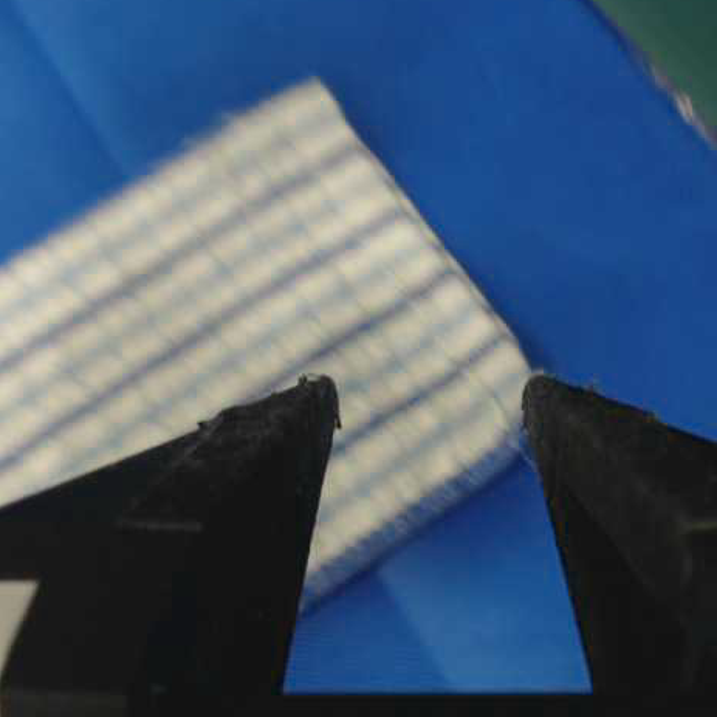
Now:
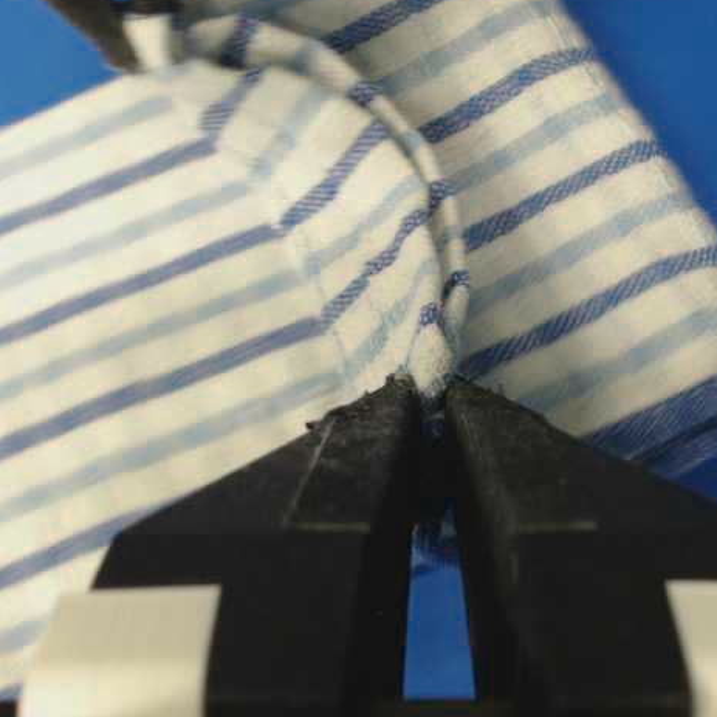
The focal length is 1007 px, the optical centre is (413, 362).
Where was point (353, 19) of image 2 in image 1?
out of view
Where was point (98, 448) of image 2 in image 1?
out of view
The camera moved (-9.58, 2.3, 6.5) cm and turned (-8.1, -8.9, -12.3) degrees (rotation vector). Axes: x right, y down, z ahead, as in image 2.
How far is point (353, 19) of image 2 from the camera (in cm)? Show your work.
Same point in image 1: out of view, so can't triangulate
Estimated depth: about 21.1 cm
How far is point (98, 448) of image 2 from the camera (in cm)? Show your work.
Same point in image 1: out of view, so can't triangulate
Estimated depth: about 20.2 cm
